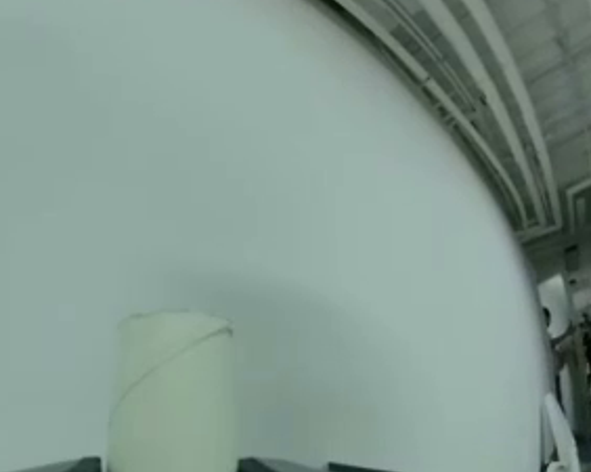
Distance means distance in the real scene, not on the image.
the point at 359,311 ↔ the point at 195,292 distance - 24.6 centimetres
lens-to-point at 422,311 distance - 59.7 centimetres
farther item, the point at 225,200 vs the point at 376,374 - The point at 376,374
